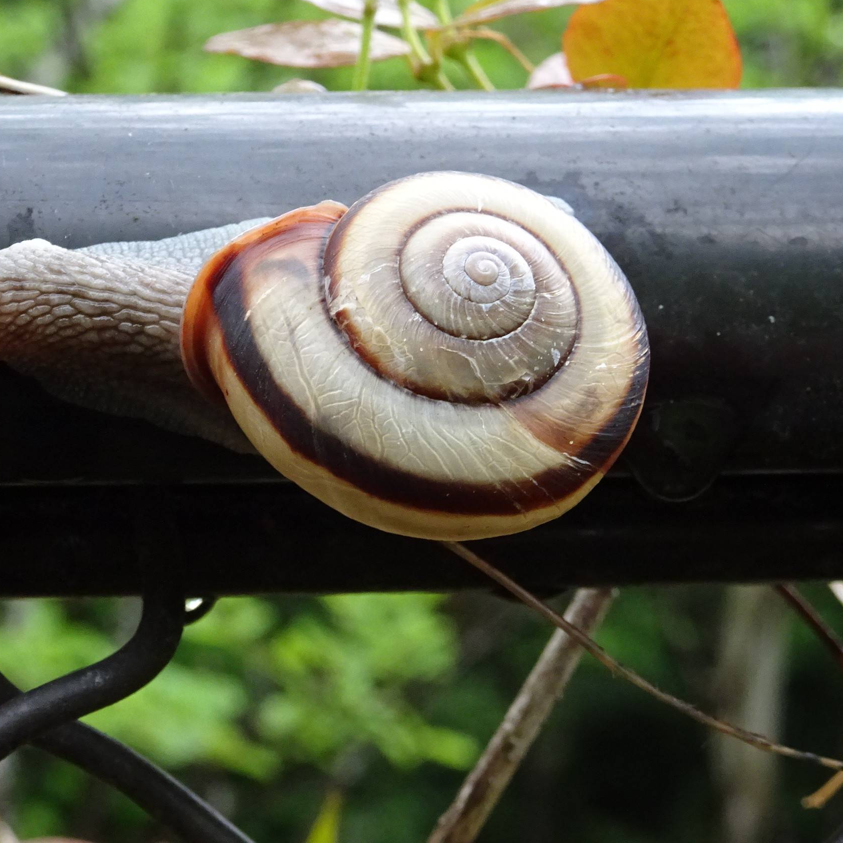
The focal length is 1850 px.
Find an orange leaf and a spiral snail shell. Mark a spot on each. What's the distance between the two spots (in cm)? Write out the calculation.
Orange leaf: pixel (655, 36), depth ≈ 15.3 cm
Spiral snail shell: pixel (426, 354), depth ≈ 13.1 cm
Gap across the image ≈ 3.4 cm
Depth gap = 15.3 − 13.1 = 2.2 cm
Total distance = √(gap across the image² + depth gap²) = √(3.4² + 2.2²) = 4.0 cm
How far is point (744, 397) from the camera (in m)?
0.117
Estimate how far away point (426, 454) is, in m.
0.127
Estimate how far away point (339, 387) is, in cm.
13.0
